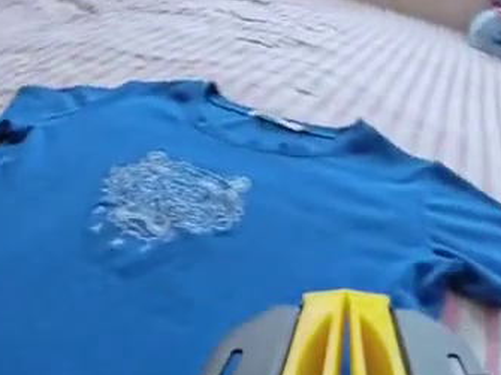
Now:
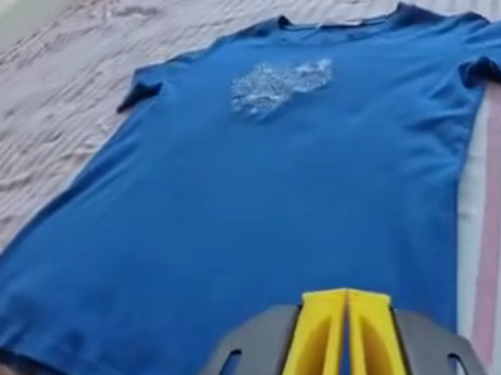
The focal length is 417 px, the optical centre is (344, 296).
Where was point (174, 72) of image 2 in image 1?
[57, 113]
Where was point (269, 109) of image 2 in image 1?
[139, 249]
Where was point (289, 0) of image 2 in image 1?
[231, 59]
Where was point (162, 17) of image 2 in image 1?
[93, 20]
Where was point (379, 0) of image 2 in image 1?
[332, 101]
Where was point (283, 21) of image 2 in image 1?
[212, 89]
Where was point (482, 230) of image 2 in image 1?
out of view
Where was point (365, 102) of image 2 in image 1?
[274, 288]
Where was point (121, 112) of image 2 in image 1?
out of view
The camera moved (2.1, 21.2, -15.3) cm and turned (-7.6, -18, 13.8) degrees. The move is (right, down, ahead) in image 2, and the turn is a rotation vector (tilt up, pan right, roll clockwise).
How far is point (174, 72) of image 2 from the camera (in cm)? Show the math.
Match in image 1: (57, 113)
Lens distortion: too large to triangulate
Depth ~ 79.4 cm
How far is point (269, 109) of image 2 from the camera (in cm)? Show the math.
Match in image 1: (139, 249)
Lens distortion: too large to triangulate
Depth ~ 58.1 cm
